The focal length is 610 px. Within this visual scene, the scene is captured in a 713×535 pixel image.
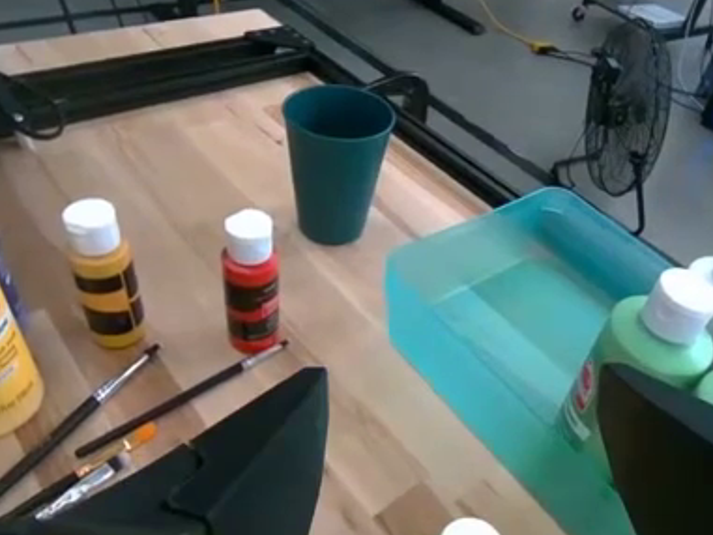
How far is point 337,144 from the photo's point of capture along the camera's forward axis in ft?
1.392

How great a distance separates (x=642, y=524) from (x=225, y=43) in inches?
28.69

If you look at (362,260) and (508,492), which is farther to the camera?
(362,260)

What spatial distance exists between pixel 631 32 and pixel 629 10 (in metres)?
1.682

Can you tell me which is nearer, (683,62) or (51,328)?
(51,328)

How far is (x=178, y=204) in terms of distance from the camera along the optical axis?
526 mm

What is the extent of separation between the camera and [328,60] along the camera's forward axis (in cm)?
71.6

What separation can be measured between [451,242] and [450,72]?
2511mm

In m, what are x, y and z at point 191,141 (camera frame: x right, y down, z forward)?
(-0.155, -0.120, 0.597)

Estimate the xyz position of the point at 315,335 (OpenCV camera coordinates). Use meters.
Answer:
(-0.028, 0.048, 0.430)

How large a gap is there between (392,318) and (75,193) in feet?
0.960

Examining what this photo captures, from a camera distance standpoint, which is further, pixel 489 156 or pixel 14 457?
pixel 489 156

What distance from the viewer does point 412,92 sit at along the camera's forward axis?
2.193ft

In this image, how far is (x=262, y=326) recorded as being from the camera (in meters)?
0.398

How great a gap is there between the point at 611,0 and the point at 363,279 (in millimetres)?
3559

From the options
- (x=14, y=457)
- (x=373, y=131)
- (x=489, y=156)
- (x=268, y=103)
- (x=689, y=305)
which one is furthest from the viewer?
(x=489, y=156)

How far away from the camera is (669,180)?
7.490ft

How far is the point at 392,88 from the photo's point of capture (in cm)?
65.5

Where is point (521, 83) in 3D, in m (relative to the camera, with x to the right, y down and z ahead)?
(0.760, -0.847, 2.746)

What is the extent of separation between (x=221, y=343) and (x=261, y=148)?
0.246 meters

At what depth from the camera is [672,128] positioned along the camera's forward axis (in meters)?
2.604

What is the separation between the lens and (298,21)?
304.5cm

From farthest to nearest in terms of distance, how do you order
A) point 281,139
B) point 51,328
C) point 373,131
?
1. point 281,139
2. point 373,131
3. point 51,328
